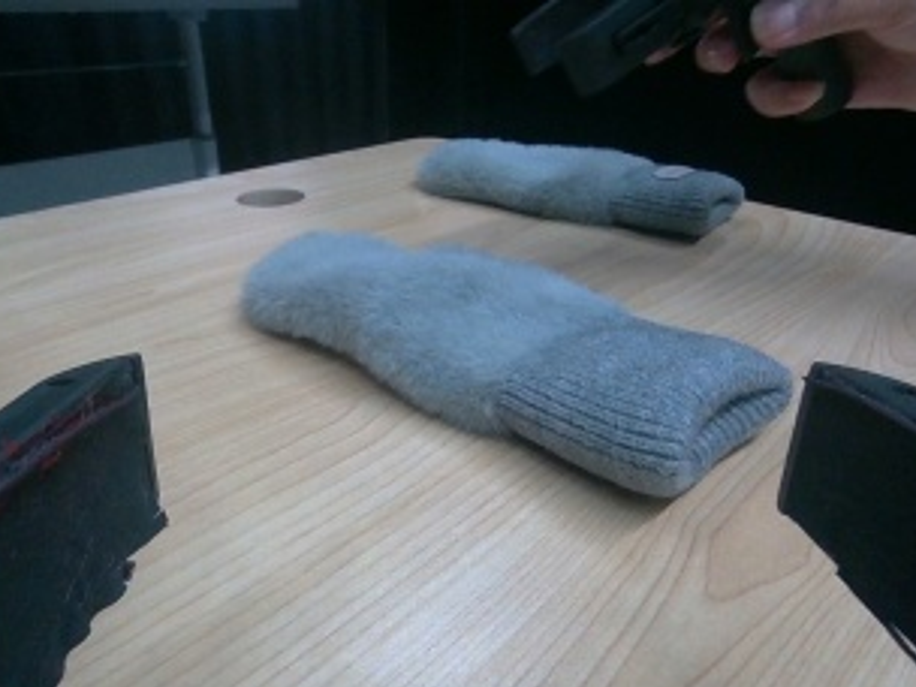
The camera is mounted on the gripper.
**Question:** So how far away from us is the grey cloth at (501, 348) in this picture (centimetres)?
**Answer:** Estimated at 23.0 centimetres.

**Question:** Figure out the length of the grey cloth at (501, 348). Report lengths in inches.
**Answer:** I'd say 8.3 inches.

